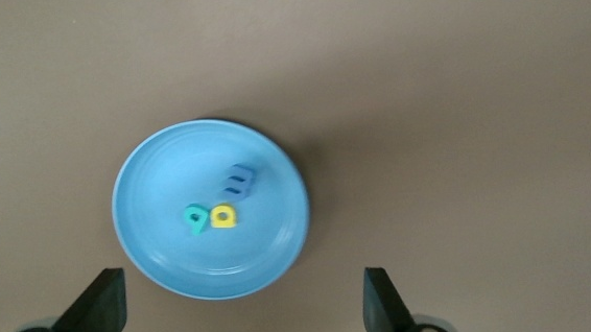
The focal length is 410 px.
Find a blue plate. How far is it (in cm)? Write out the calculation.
Pixel: (181, 168)
Opposite edges: (113, 209), (307, 209)
Size in the image = 307 − 113 = 194 px
Actual size ≈ 19.6 cm
Depth = focal length × actual size ÷ size in the image = 410 × 19.6 ÷ 194 = 41.4 cm
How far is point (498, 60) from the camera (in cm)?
40.0
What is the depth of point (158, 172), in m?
0.417
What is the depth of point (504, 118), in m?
0.413
